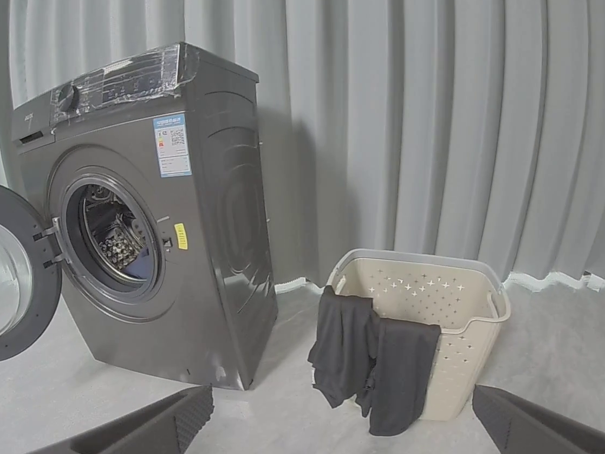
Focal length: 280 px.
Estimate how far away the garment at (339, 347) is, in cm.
57.8
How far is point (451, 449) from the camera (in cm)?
55.7
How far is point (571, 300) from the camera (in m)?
1.059
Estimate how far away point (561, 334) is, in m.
0.873
